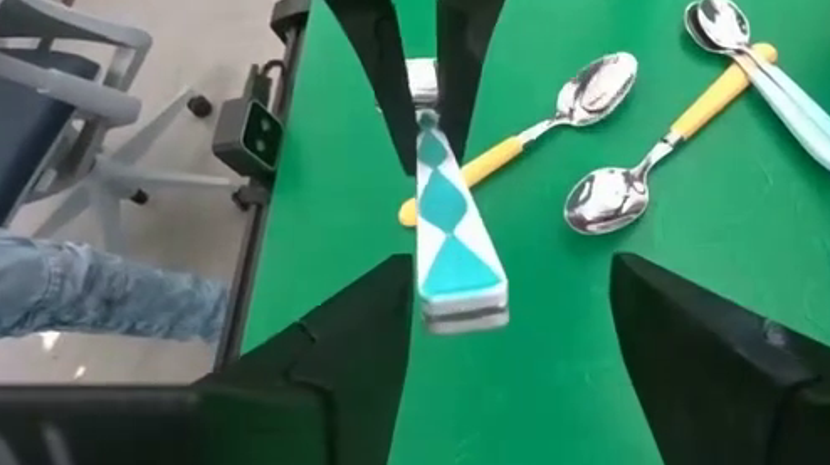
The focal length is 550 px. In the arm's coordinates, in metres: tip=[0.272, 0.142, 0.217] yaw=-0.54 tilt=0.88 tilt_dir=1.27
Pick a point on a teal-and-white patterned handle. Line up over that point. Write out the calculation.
Teal-and-white patterned handle: at (456, 235)
Where the gripper would land: (512, 275)
Error right in the image ≈ -0.009 m
Error up in the image ≈ 0.005 m
Image right, in the arm's axes = (cos(yaw), sin(yaw)) = (cos(-0.54), sin(-0.54)) = (0.858, -0.514)
Image up, in the arm's axes = (-sin(yaw), cos(yaw)) = (0.514, 0.858)
Move = error right · image right + error up · image up = -0.009 · (0.858, -0.514) + 0.005 · (0.514, 0.858) = (-0.005, 0.009) m
Goal = tip + move = (0.272, 0.142) + (-0.005, 0.009) = (0.267, 0.151) m
Distance to move = √((-0.005)² + 0.009²) = 0.010 m
Already lined up (within 0.02 m)? 0.010 < 0.02, so yes
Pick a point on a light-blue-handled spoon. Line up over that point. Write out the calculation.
Light-blue-handled spoon: at (792, 84)
Where the gripper would land: (512, 275)
Error right in the image ≈ 0.145 m
Error up in the image ≈ 0.182 m
Image right, in the arm's axes = (cos(yaw), sin(yaw)) = (cos(-0.54), sin(-0.54)) = (0.858, -0.514)
Image up, in the arm's axes = (-sin(yaw), cos(yaw)) = (0.514, 0.858)
Move = error right · image right + error up · image up = 0.145 · (0.858, -0.514) + 0.182 · (0.514, 0.858) = (0.218, 0.082) m
Goal = tip + move = (0.272, 0.142) + (0.218, 0.082) = (0.490, 0.224) m
Distance to move = √(0.218² + 0.082²) = 0.233 m
Already lined up (within 0.02 m)? 0.233 ≥ 0.02, so no
